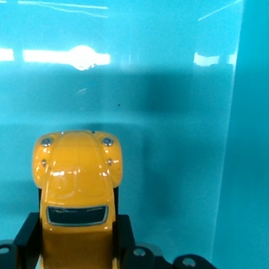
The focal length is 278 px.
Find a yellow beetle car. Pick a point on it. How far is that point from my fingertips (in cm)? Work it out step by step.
Where the fingertips would meet: at (78, 239), depth ≈ 16.4 cm
Yellow beetle car: at (77, 204), depth ≈ 13.4 cm
Forward = object depth - fingertip depth = 13.4 - 16.4 = -3.0 cm
Right of the fingertips ≈ 0.1 cm
Down from the fingertips ≈ -2.9 cm
Distance = √(forward² + right² + down²) = √((-3.0)² + 0.1² + (-2.9)²) = 4.2 cm
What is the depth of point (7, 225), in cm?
22.5
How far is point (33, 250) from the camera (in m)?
0.141
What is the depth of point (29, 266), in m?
0.131
